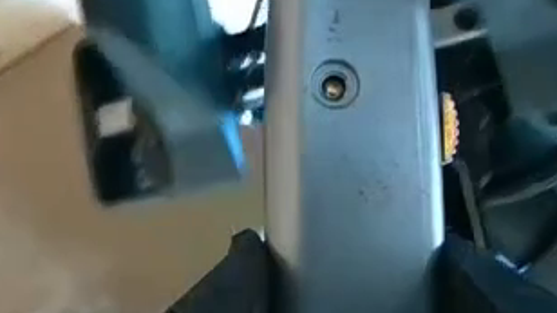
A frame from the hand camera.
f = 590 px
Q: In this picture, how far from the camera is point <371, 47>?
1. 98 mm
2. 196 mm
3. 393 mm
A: 1. 98 mm
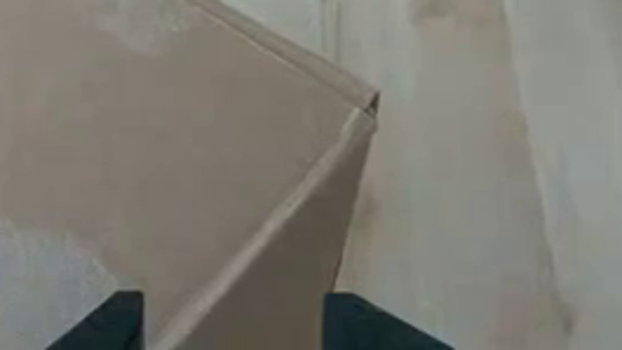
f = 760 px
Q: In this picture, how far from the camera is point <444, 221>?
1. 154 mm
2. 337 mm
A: 2. 337 mm
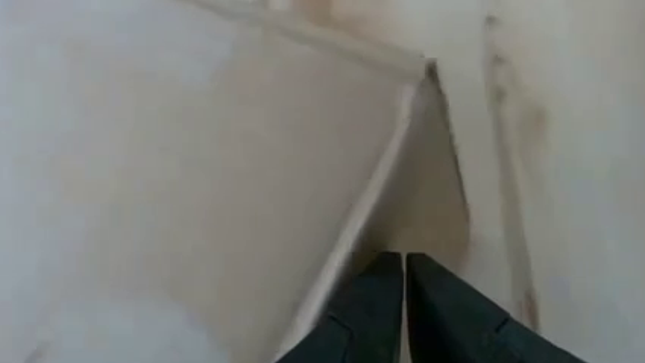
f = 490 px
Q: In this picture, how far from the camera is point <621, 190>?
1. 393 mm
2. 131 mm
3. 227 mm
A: 3. 227 mm
